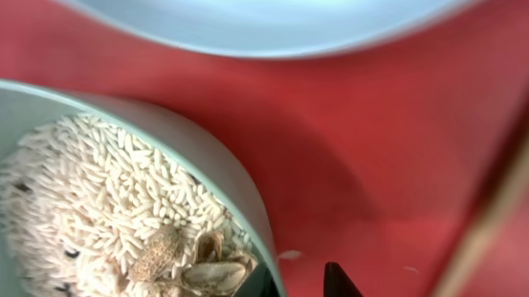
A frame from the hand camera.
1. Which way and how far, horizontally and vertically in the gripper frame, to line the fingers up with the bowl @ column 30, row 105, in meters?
left 0.087 and up 0.046
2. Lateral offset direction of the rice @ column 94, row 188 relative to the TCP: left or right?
left
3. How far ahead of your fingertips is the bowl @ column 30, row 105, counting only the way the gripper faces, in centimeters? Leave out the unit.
2.6
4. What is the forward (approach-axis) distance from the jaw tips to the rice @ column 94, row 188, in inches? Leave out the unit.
1.0
